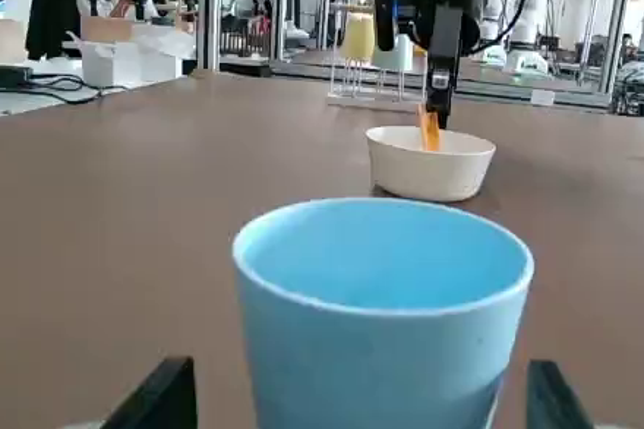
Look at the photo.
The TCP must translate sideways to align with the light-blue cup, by 3 mm to the left.
